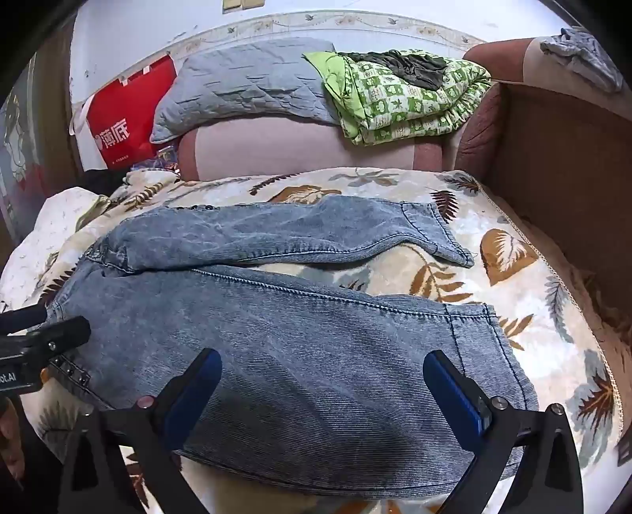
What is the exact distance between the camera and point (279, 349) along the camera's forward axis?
192 millimetres

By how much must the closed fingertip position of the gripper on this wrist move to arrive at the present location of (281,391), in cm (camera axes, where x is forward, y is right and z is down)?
(3.5, -3.0, 4.7)

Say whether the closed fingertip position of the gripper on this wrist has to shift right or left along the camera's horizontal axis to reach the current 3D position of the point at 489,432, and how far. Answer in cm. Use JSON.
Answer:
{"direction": "right", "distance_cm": 5.0}

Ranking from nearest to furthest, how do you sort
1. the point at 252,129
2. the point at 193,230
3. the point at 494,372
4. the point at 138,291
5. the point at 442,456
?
the point at 442,456, the point at 494,372, the point at 138,291, the point at 193,230, the point at 252,129

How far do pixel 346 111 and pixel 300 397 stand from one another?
1.937ft

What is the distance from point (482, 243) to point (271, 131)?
55.9cm

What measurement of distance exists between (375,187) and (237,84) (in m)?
0.47

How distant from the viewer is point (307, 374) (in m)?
0.17

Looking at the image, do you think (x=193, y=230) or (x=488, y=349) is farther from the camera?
(x=193, y=230)

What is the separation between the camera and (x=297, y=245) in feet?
0.85

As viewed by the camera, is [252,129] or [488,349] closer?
[488,349]

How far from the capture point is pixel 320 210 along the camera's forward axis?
0.33m

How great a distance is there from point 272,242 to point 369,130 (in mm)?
400

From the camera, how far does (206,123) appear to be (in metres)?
0.55

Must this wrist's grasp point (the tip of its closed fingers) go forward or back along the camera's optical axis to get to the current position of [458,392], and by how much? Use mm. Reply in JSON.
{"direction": "back", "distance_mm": 59}

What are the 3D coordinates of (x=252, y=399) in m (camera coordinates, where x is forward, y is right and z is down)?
(0.159, -0.050, 0.090)

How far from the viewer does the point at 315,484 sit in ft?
0.36

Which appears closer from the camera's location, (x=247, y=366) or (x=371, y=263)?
(x=247, y=366)

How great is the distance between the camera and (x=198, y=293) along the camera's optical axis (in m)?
0.24

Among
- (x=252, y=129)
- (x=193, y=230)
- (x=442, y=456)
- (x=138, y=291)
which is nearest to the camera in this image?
(x=442, y=456)

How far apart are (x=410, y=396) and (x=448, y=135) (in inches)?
26.59

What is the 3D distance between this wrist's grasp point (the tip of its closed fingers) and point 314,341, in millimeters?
72

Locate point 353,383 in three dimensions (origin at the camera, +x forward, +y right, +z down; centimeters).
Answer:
(16.8, 2.5, 7.8)

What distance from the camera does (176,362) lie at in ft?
0.59

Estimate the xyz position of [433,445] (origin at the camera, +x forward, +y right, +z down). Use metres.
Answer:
(0.121, 0.076, 0.111)

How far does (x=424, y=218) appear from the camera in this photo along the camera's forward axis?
345mm

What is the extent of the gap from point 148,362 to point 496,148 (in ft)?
2.84
